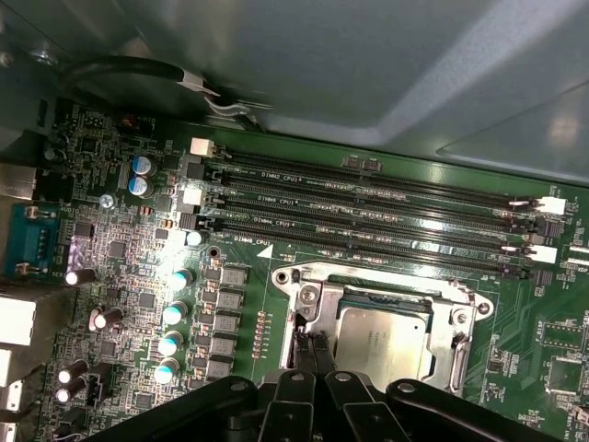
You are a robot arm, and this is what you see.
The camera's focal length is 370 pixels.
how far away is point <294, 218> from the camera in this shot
Close to 0.166 m.

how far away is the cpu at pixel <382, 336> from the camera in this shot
Close to 0.161 m.

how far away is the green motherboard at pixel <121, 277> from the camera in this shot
Close to 0.165 m.

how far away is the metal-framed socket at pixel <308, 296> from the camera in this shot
Close to 0.162 m.

